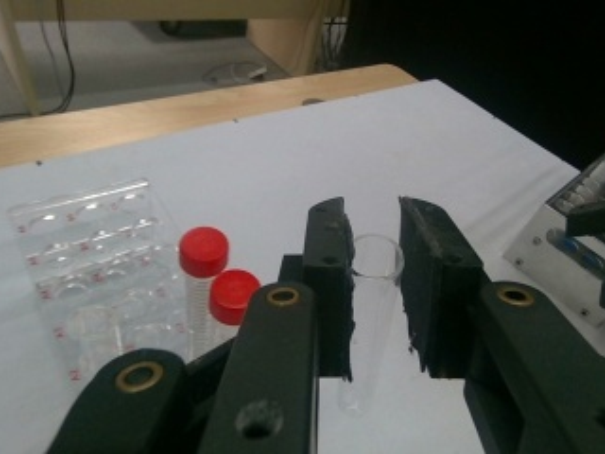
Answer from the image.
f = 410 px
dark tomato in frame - N
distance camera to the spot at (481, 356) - 2.9 inches
